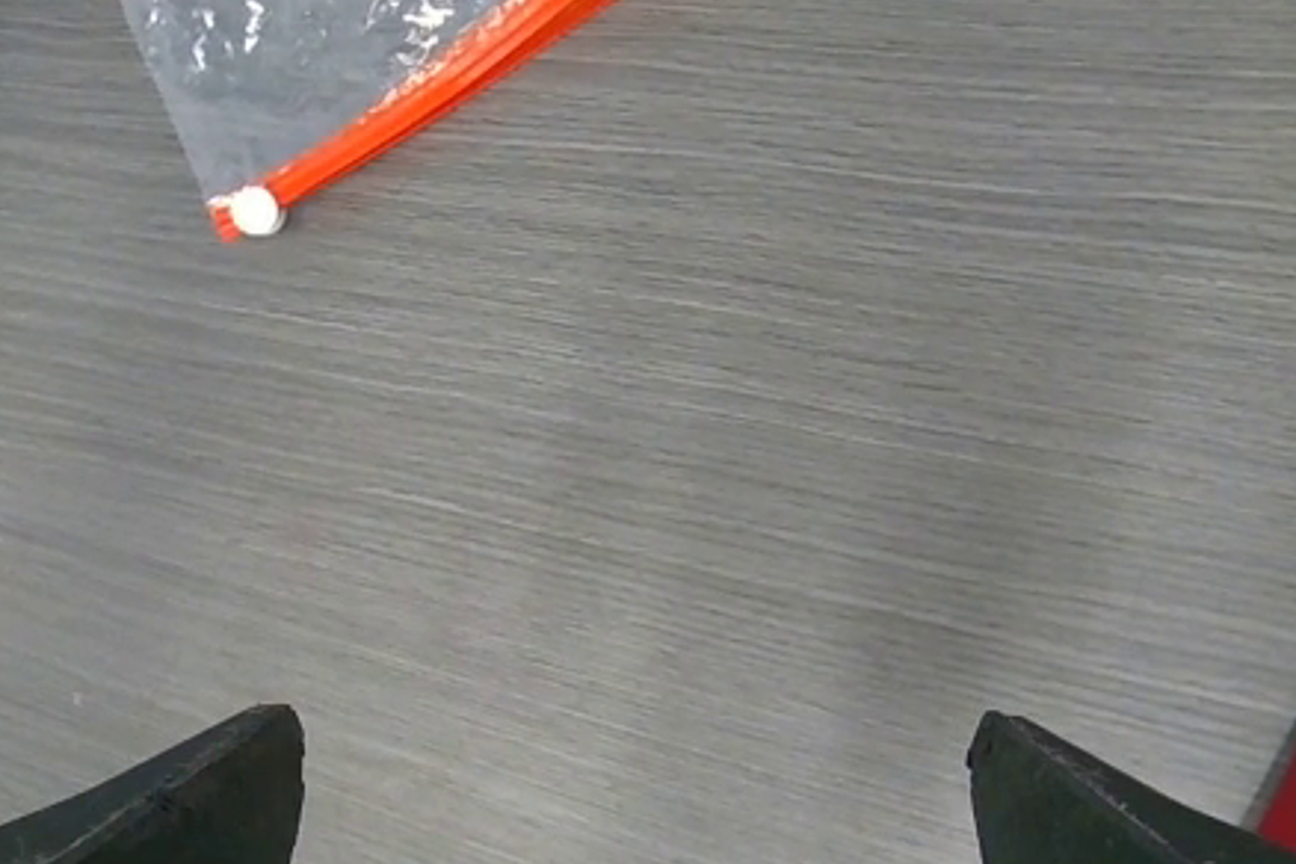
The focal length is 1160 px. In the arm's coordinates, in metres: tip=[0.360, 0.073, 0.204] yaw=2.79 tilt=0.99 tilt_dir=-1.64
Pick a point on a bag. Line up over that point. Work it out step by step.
Bag: at (309, 22)
Where the gripper would land: (899, 697)
Gap right in the image ~ -0.199 m
Gap up in the image ~ 0.229 m
Image right, in the arm's axes = (cos(yaw), sin(yaw)) = (cos(2.79), sin(2.79)) = (-0.939, 0.344)
Image up, in the arm's axes = (-sin(yaw), cos(yaw)) = (-0.344, -0.939)
Move = gap right * image right + gap up * image up = -0.199 * (-0.939, 0.344) + 0.229 * (-0.344, -0.939) = (0.108, -0.283) m
Goal = tip + move = (0.360, 0.073) + (0.108, -0.283) = (0.468, -0.210) m
Distance to move = sqrt(0.108**2 + (-0.283)**2) = 0.303 m
Already lined up (within 0.02 m)? 0.303 >= 0.02, so no
